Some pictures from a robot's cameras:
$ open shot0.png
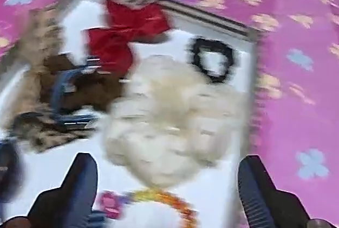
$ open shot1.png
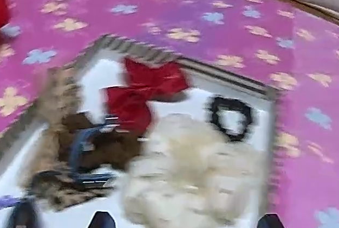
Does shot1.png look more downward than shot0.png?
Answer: No.
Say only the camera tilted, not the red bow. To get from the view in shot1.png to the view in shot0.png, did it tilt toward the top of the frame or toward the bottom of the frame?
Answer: Toward the bottom of the frame.
